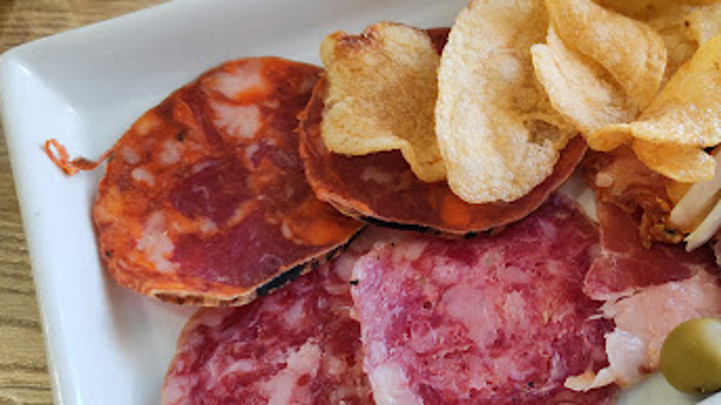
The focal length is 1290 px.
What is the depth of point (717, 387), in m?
0.249
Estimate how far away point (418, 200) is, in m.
0.278
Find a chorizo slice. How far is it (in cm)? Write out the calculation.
Location: (216, 189)
Endpoints: (143, 292), (307, 66)
Size in pixels = sqrt((307 - 143)^2 + (292 - 66)^2) = 279 px
Real size ≈ 6.1 cm
Depth = focal length * real size / size in pixels = 1290 * 6.1 / 279 = 28.2 cm
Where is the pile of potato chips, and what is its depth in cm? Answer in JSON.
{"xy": [621, 22], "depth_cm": 28.2}
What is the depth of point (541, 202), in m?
0.277
